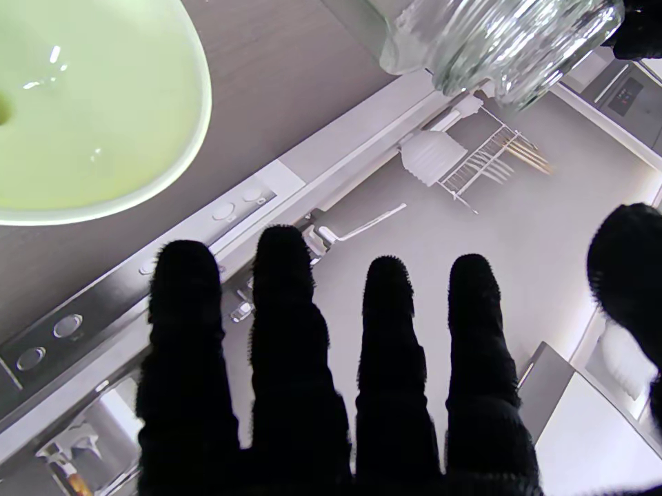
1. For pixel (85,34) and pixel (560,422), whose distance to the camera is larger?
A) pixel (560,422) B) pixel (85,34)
A)
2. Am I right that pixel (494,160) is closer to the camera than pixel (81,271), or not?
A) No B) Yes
A)
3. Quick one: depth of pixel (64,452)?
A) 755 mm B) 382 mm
B)
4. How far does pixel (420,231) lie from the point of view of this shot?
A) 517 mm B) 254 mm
A)
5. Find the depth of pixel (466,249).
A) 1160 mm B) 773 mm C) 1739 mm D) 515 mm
D)
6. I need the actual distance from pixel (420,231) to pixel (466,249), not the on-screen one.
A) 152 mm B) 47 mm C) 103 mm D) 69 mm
D)
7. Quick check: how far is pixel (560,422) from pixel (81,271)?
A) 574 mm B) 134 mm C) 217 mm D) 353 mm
A)
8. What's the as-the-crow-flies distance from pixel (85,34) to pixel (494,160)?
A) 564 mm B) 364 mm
A)
